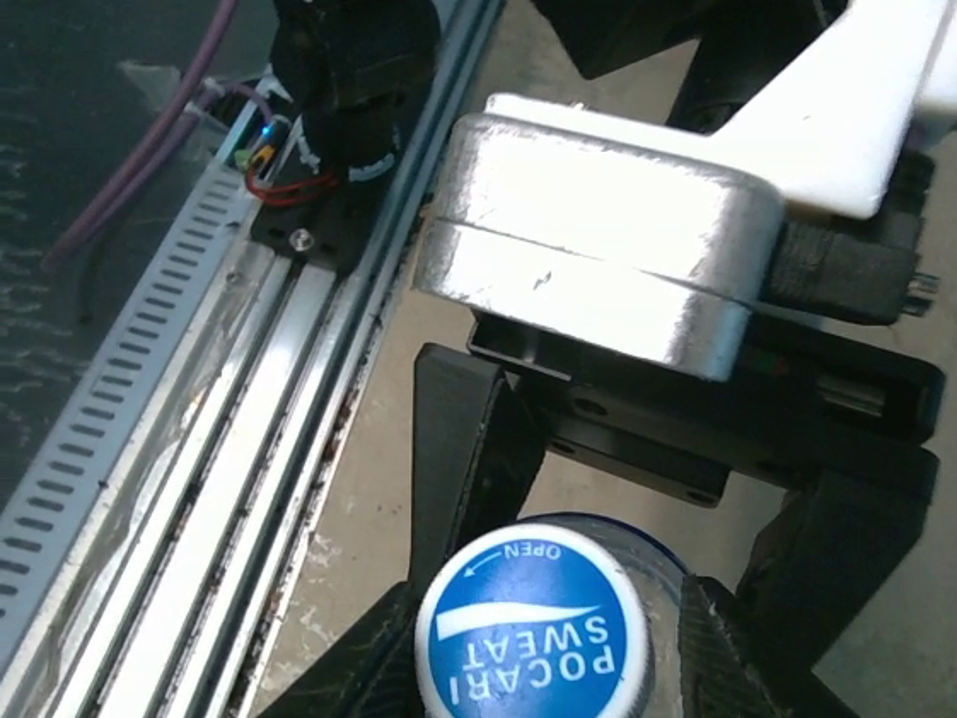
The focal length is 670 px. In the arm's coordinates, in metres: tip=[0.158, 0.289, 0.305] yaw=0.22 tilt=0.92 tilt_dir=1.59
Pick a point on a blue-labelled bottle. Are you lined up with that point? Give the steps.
Blue-labelled bottle: at (548, 625)
Going straight down, the gripper lands at: (556, 614)
Gap right in the picture: about -0.005 m
Gap up in the picture: about -0.003 m
Picture right, in the arm's axes = (cos(yaw), sin(yaw)) = (cos(0.22), sin(0.22)) = (0.976, 0.218)
Picture up, in the arm's axes = (-sin(yaw), cos(yaw)) = (-0.218, 0.976)
Move = gap right * picture right + gap up * picture up = -0.005 * (0.976, 0.218) + (-0.003) * (-0.218, 0.976) = (-0.004, -0.004) m
Target = tip + move = (0.158, 0.289) + (-0.004, -0.004) = (0.154, 0.285) m
Distance to move = sqrt((-0.004)^2 + (-0.004)^2) = 0.006 m
Lined up (within 0.02 m)? 0.006 < 0.02, so yes
